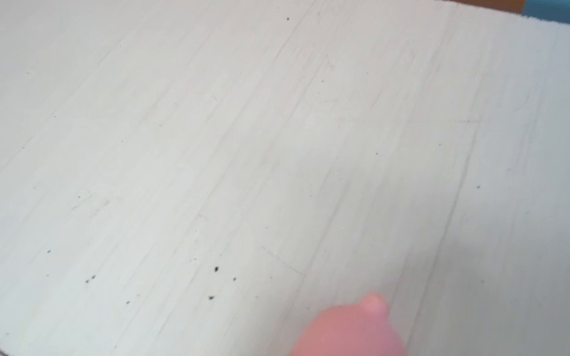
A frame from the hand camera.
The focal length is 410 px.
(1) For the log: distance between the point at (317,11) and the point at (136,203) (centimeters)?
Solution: ~11.6 centimeters
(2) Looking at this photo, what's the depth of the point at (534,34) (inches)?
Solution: ~6.6 inches
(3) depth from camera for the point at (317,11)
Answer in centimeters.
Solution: ~19.6 centimeters
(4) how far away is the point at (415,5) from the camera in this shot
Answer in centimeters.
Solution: ~18.8 centimeters
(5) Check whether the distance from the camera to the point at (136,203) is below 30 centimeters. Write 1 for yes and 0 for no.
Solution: 1
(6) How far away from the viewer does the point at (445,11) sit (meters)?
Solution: ~0.183 meters
